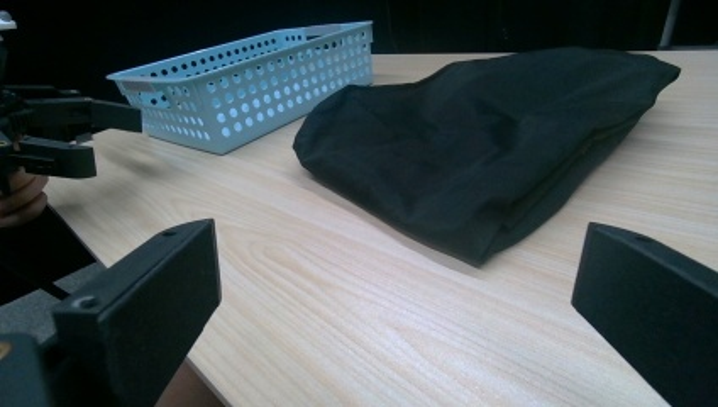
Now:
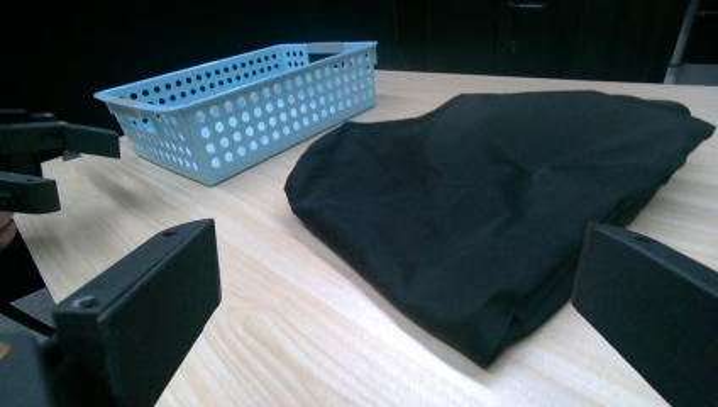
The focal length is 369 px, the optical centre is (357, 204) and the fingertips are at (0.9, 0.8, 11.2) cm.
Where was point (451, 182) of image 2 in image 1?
[445, 132]
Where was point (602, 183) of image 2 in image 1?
[578, 119]
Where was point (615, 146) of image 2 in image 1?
[592, 90]
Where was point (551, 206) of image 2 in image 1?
[534, 138]
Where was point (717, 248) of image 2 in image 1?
[680, 172]
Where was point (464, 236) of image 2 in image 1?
[458, 170]
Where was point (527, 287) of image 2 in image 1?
[513, 195]
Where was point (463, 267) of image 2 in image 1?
[457, 191]
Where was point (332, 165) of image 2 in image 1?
[336, 123]
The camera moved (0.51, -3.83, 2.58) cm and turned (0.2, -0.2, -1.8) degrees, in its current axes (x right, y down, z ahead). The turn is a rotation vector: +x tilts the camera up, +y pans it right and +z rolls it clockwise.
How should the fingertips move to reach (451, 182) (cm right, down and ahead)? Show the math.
Match in image 1: (445, 132)
Lens distortion: small
Without the rotation = (445, 132) rotated by (-0.2, 0.2, 1.8) degrees = (449, 136)
Disparity in y = 136 - 182 = -46 px
Pixels from centre = 136 - 204 = -68 px
Depth = (focal length * move down - pixels from centre * move ahead) / disparity = (369 * (-3.83) - (-68) * 2.58) / (-46) = (-1413.27 - (-175.44)) / (-46) = -1237.83 / (-46) = 26.9 cm
Right of the camera = (x - centre x) * depth / focal length = (451 - 357) * 26.9 / 369 = 6.9 cm
Down from the camera = (y - centre y) * depth / focal length = (182 - 204) * 26.9 / 369 = -1.6 cm
Offset = (right, down, depth) - fingertips = (6.9, -1.6, 26.9) - (0.9, 0.8, 11.2) = (6.0, -2.4, 15.7) cm
Would the fingertips close on that exact spot? no
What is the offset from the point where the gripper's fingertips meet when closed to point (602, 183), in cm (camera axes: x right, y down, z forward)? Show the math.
Match in image 1: (578, 119)
Lens distortion: small
Without the rotation = (578, 119) rotated by (-0.2, 0.2, 1.8) degrees = (582, 127)
Disparity in y = 127 - 183 = -56 px
Pixels from centre = 127 - 204 = -77 px
Depth = (focal length * move down - pixels from centre * move ahead) / disparity = (369 * (-3.83) - (-77) * 2.58) / (-56) = (-1413.27 - (-198.66)) / (-56) = -1214.61 / (-56) = 21.7 cm
Right of the camera ~ 14.6 cm
Down from the camera ~ -1.2 cm
Offset = (right, down, depth) - fingertips = (14.6, -1.2, 21.7) - (0.9, 0.8, 11.2) = (13.7, -2.0, 10.5) cm
Would the fingertips close on that exact spot? no
